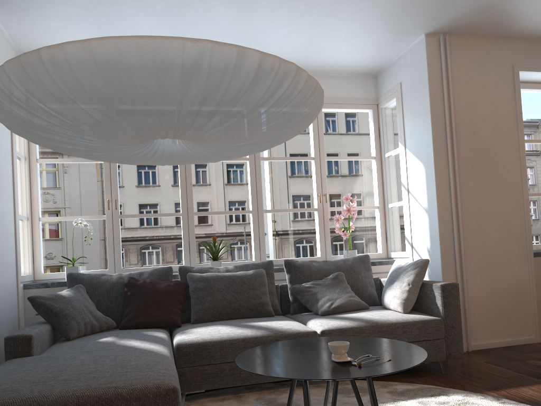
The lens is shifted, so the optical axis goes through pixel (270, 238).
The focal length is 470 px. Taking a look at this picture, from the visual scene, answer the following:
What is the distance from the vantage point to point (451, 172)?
406 cm

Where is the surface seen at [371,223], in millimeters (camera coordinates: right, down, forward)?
(11446, -1623, 53132)

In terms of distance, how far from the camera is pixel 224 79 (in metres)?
1.61

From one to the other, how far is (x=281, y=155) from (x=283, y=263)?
52.4 meters

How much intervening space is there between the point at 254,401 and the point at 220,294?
989 mm

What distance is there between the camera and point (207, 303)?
3.63 metres

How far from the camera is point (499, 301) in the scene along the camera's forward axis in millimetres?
4158

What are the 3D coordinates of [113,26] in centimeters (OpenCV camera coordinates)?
(-123, -166, 366)

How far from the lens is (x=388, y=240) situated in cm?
493

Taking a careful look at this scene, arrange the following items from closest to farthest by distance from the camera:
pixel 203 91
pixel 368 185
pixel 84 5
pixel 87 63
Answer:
1. pixel 87 63
2. pixel 203 91
3. pixel 84 5
4. pixel 368 185

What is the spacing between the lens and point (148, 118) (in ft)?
5.68

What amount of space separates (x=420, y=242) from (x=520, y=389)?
5.54ft

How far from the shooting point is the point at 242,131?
1.97m

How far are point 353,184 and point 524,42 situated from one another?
5020 cm

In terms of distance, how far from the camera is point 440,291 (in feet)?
11.2

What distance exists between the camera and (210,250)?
4.40 m

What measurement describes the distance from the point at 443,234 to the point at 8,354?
3.38m

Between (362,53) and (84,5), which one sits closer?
(84,5)

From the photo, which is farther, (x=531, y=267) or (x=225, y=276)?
(x=531, y=267)

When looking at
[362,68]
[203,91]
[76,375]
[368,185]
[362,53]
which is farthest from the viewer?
[368,185]

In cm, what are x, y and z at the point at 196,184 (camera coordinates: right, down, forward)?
(-937, -674, 5898)

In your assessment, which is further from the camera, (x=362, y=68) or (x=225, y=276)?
(x=362, y=68)

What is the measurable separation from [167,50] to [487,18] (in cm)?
344
